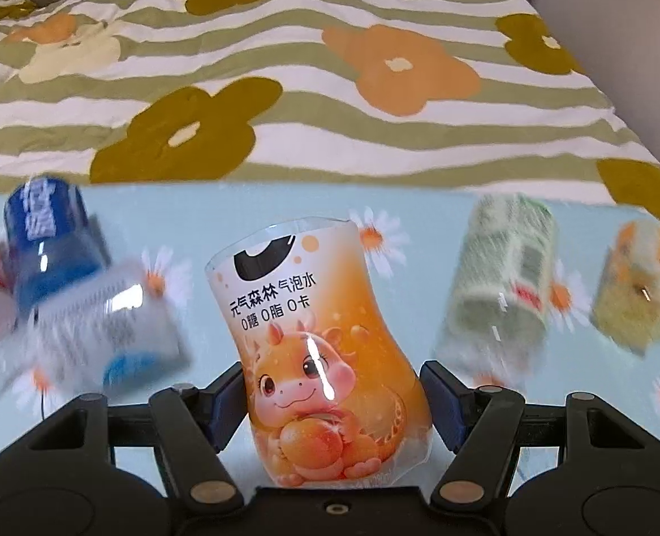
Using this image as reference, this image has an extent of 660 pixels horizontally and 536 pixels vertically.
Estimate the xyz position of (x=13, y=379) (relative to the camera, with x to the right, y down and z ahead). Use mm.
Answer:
(-212, 73, 217)

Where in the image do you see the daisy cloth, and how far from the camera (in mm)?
[402, 279], 272 mm

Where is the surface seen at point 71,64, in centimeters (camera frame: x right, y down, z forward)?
(-51.6, -40.8, 65.5)

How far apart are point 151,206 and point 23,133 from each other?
561 mm

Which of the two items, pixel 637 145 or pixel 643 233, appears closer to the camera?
pixel 643 233

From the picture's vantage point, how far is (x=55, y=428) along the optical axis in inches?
2.99

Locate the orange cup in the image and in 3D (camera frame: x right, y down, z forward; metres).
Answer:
(326, 364), at (-0.001, 0.027, 0.114)

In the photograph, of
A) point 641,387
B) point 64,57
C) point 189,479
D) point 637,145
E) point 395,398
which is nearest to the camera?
point 189,479

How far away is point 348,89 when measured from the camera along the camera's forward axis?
61.2cm

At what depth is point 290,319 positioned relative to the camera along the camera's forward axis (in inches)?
4.68

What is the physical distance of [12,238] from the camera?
0.208 m

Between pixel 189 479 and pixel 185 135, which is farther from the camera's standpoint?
pixel 185 135

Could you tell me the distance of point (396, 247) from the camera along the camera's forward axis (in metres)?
0.283

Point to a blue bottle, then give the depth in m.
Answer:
(52,238), 0.207 m

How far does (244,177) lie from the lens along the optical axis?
507mm

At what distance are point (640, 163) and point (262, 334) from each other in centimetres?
61.5

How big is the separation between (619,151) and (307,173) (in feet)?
1.580

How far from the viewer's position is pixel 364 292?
128mm

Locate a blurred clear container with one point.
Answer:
(108,329)

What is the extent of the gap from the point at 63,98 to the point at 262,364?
2.529 feet

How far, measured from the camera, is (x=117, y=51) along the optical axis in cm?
69.5
